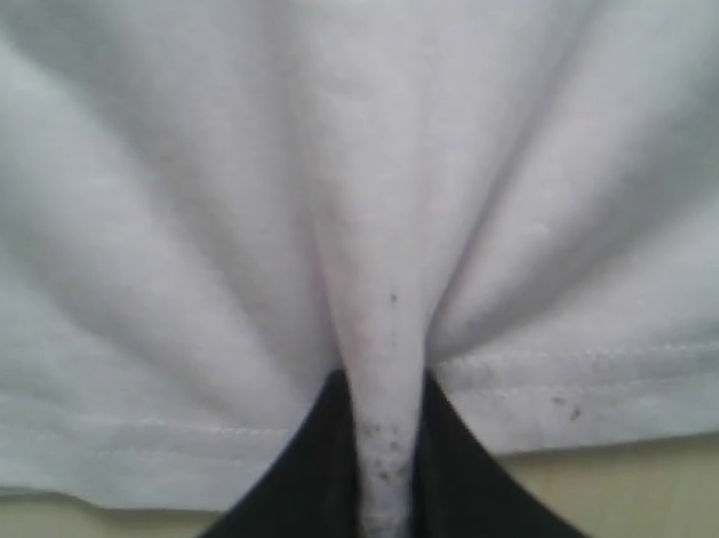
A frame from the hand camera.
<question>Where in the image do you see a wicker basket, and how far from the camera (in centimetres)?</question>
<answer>I'd need a view that shows the wicker basket, and this one doesn't.</answer>
<question>Give the 3D distance separating the hem at (634, 363) and the spot at (10, 367).</question>
<answer>approx 11.5 centimetres</answer>
<question>distance from camera to the spot at (180, 280)?</question>
<answer>11.5 centimetres or so.</answer>
